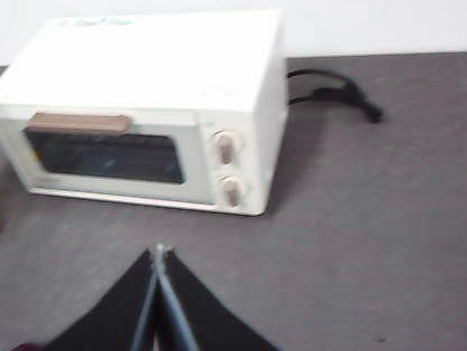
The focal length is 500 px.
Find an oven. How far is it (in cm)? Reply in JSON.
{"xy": [153, 65], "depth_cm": 62.9}
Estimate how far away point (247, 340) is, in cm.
8.6
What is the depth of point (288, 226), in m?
0.665
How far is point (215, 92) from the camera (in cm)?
56.5
